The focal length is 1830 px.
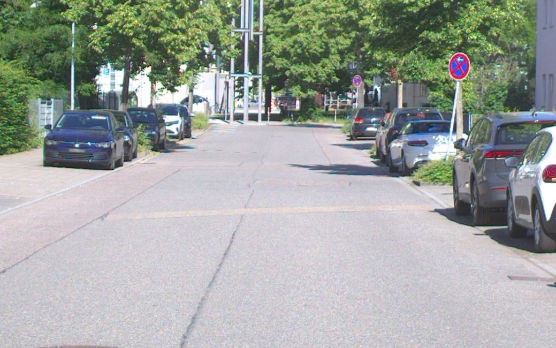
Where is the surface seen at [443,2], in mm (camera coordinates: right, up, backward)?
(3600, 3696, -39678)

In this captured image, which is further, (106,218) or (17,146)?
(17,146)

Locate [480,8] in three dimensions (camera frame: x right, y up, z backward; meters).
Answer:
(4.53, 3.66, -40.91)

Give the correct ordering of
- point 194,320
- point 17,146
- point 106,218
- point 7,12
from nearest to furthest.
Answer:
1. point 194,320
2. point 106,218
3. point 17,146
4. point 7,12

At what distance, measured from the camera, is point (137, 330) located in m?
13.3

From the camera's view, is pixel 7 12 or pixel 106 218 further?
pixel 7 12

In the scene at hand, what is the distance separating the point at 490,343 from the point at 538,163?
1076 centimetres

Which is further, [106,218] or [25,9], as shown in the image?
[25,9]

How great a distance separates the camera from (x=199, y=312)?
14686 mm

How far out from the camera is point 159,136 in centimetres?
5815

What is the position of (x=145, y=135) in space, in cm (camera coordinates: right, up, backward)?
(-379, 108, -5234)

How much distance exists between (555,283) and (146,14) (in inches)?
1484

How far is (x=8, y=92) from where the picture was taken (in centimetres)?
4970

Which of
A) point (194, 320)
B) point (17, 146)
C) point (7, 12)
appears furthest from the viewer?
point (7, 12)

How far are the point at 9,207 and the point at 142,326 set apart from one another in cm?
1588

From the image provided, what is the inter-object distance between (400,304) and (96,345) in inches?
153

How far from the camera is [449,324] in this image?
14.2 metres

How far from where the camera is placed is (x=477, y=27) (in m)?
40.6

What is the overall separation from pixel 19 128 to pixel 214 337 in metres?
39.6

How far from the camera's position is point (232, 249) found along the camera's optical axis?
70.6ft

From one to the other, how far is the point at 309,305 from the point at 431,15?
25790 mm

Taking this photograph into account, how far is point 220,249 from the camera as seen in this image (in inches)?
846

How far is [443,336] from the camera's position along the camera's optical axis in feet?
44.0
